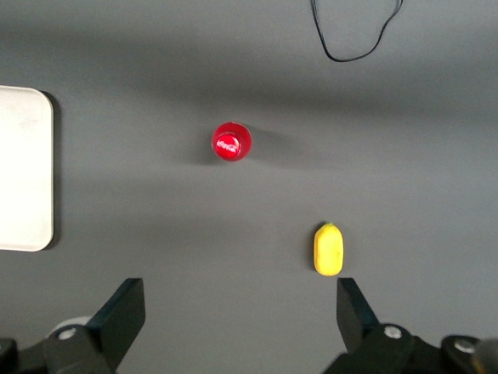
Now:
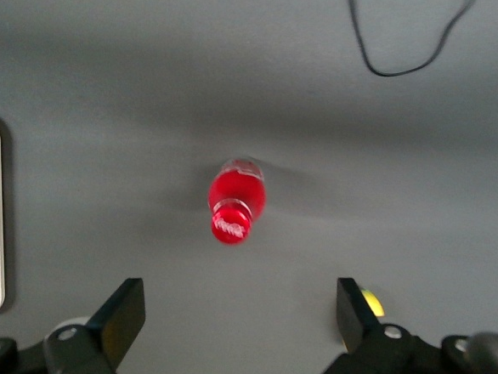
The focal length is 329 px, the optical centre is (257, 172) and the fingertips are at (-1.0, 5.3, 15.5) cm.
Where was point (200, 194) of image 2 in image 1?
[203, 151]
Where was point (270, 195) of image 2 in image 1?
[256, 150]
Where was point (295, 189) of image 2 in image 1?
[274, 147]
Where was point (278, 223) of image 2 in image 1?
[262, 173]
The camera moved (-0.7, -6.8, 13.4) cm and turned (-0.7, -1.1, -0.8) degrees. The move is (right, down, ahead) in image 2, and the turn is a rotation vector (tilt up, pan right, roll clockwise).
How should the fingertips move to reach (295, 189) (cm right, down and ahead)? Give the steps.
Same point in image 1: (274, 147)
Lens distortion: small
Without the rotation = (274, 147) rotated by (0.7, 1.1, 0.8) degrees = (281, 143)
Disparity in y = 143 - 189 = -46 px
Pixels from centre = 143 - 172 = -29 px
Depth = (focal length * move down - pixels from centre * move ahead) / disparity = (329 * (-6.8) - (-29) * 13.4) / (-46) = (-2237.2 - (-388.6)) / (-46) = -1848.6 / (-46) = 40.2 cm
Right of the camera = (x - centre x) * depth / focal length = (295 - 257) * 40.2 / 329 = 4.6 cm
Down from the camera = (y - centre y) * depth / focal length = (189 - 172) * 40.2 / 329 = 2.1 cm
Offset = (right, down, depth) - fingertips = (4.6, 2.1, 40.2) - (-1.0, 5.3, 15.5) = (5.6, -3.2, 24.7) cm
Is that point where the fingertips would close? no
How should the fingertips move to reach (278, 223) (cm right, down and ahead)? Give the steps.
Same point in image 1: (262, 173)
Lens distortion: small
Without the rotation = (262, 173) rotated by (0.7, 1.1, 0.8) degrees = (268, 169)
Disparity in y = 169 - 223 = -54 px
Pixels from centre = 169 - 172 = -3 px
Depth = (focal length * move down - pixels from centre * move ahead) / disparity = (329 * (-6.8) - (-3) * 13.4) / (-54) = (-2237.2 - (-40.2)) / (-54) = -2197 / (-54) = 40.7 cm
Right of the camera = (x - centre x) * depth / focal length = (278 - 257) * 40.7 / 329 = 2.6 cm
Down from the camera = (y - centre y) * depth / focal length = (223 - 172) * 40.7 / 329 = 6.3 cm
Offset = (right, down, depth) - fingertips = (2.6, 6.3, 40.7) - (-1.0, 5.3, 15.5) = (3.6, 1.0, 25.2) cm
Is that point where the fingertips would close? no
